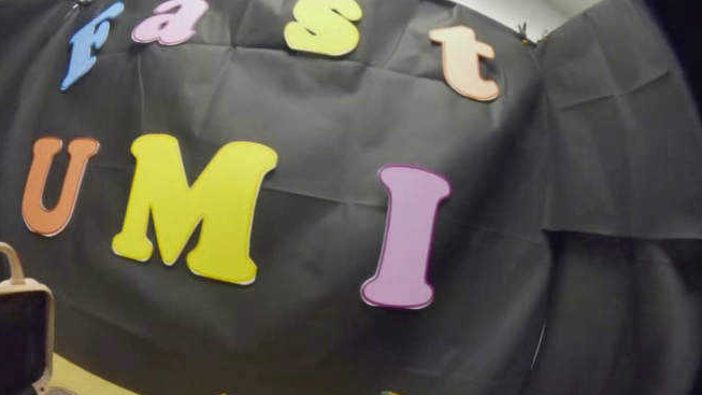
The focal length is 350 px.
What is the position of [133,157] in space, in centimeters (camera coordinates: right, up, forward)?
(-49.6, 13.4, 71.8)

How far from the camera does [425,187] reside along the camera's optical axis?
2.458ft

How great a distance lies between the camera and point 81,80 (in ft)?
2.503

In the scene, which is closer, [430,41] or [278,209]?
[278,209]

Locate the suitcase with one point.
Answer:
(20, 382)

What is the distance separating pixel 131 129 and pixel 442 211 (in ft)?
2.488

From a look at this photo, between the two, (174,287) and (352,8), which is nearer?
(174,287)

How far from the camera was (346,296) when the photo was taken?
67.8cm

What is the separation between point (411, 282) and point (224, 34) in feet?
2.729

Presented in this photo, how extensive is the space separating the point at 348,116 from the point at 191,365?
71.1 cm

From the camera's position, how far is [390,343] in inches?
27.33

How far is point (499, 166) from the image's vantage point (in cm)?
83.3

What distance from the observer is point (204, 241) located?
0.667 meters

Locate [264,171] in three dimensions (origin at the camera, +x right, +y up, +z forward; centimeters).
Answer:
(-17.2, 6.4, 71.1)

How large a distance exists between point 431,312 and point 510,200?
37.8cm

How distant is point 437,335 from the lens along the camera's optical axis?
28.39 inches

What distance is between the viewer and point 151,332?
62.1 cm
